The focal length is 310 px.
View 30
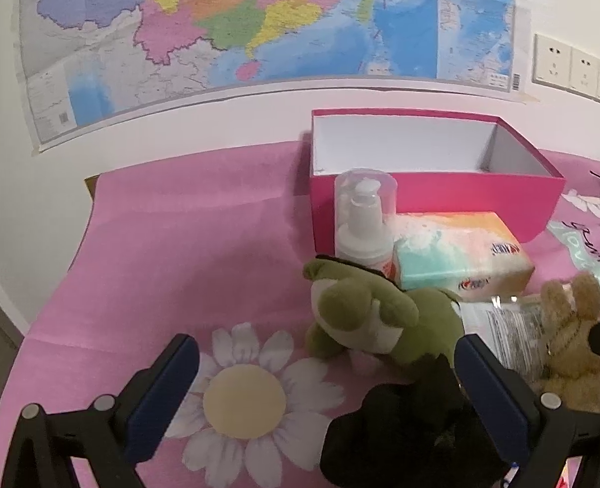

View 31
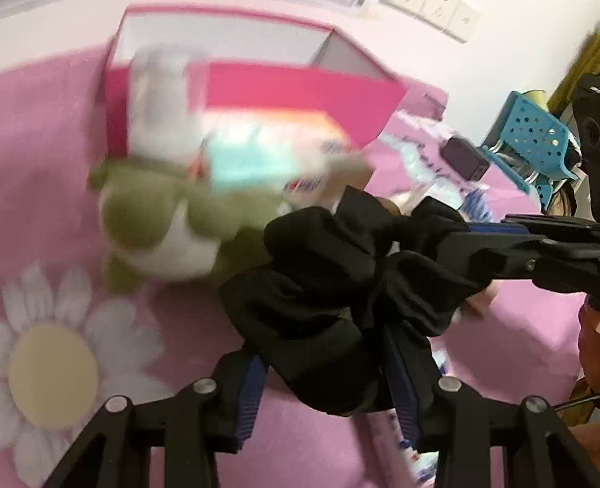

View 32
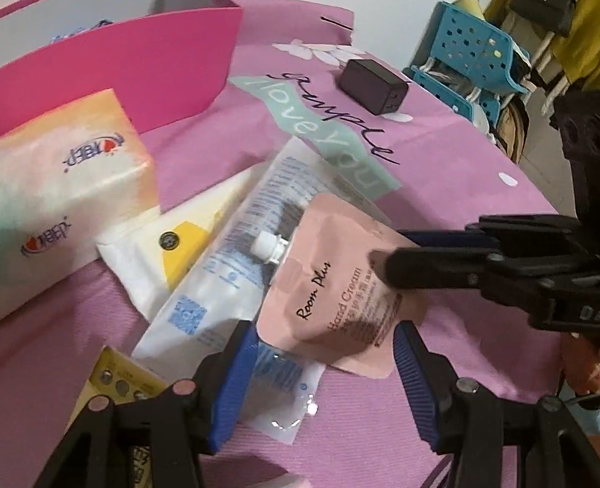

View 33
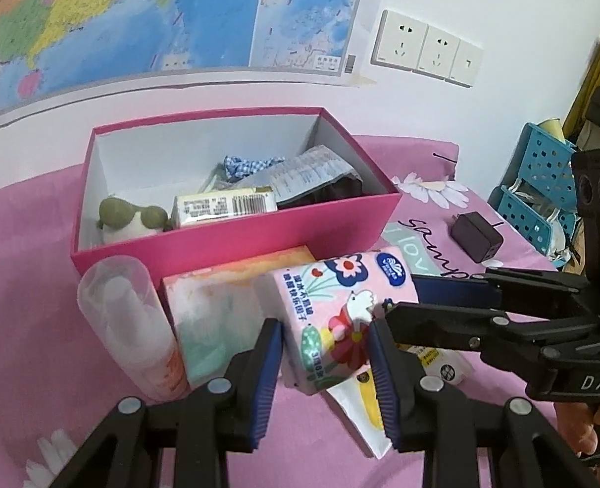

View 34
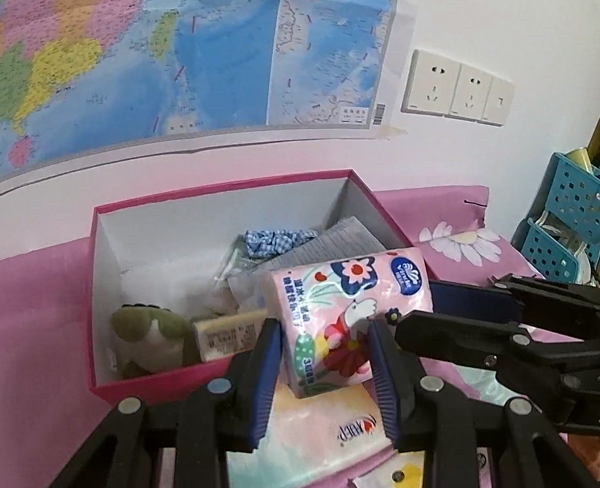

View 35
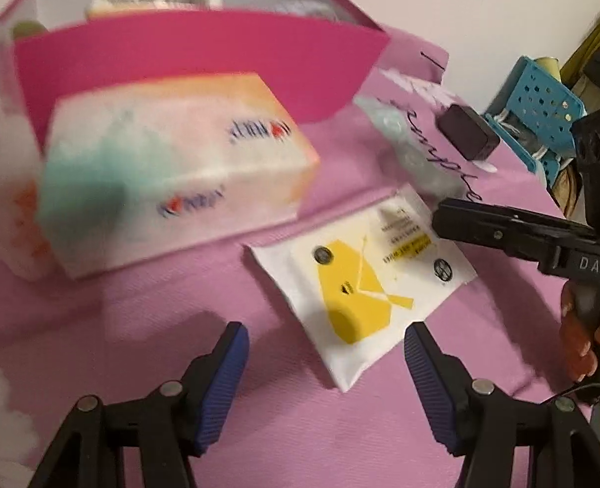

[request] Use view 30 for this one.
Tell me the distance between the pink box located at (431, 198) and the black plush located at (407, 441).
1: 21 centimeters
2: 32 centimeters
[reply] 1: 21 centimeters
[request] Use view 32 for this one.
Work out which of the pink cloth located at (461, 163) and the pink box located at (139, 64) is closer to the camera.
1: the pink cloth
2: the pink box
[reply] 2: the pink box
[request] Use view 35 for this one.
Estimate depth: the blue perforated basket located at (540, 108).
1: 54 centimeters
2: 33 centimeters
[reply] 1: 54 centimeters
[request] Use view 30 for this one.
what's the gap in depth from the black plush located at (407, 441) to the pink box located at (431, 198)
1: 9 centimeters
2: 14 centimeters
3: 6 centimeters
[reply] 2: 14 centimeters
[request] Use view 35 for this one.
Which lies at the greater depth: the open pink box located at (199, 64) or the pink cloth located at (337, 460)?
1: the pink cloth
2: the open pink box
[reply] 2: the open pink box
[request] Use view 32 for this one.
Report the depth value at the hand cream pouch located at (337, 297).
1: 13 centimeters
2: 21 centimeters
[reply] 1: 13 centimeters
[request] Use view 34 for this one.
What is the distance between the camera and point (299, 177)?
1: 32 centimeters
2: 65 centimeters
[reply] 1: 32 centimeters
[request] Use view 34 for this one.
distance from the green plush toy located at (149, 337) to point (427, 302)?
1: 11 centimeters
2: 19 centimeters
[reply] 2: 19 centimeters
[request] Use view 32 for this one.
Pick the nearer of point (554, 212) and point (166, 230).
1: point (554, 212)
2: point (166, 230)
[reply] 2: point (166, 230)
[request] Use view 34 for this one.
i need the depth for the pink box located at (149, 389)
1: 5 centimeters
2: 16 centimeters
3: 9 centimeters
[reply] 2: 16 centimeters
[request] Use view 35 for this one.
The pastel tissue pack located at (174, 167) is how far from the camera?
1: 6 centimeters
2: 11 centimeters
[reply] 2: 11 centimeters
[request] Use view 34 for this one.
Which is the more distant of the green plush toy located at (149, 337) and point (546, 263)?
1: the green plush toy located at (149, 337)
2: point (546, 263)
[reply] 2: point (546, 263)
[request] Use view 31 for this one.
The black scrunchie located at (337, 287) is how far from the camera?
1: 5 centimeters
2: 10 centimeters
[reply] 2: 10 centimeters
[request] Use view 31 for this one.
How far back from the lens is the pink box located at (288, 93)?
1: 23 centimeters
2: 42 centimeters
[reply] 1: 23 centimeters
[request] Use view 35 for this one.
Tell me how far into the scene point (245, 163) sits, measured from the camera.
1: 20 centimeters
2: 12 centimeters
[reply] 2: 12 centimeters
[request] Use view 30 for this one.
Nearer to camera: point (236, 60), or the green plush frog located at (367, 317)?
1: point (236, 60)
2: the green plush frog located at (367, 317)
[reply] 2: the green plush frog located at (367, 317)
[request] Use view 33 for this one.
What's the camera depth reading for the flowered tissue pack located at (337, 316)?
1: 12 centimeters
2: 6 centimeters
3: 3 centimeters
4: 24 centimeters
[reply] 1: 12 centimeters
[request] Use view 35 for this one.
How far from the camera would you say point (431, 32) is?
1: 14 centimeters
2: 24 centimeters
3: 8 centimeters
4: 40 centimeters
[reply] 4: 40 centimeters
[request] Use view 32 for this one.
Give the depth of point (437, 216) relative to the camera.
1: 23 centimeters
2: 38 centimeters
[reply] 1: 23 centimeters
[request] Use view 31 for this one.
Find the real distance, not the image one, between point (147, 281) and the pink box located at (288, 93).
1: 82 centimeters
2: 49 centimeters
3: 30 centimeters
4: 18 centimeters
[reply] 4: 18 centimeters
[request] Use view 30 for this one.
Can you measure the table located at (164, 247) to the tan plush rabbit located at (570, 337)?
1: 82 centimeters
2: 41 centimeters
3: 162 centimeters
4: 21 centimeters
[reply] 2: 41 centimeters
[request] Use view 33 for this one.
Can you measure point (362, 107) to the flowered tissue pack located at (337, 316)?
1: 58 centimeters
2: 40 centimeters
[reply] 2: 40 centimeters
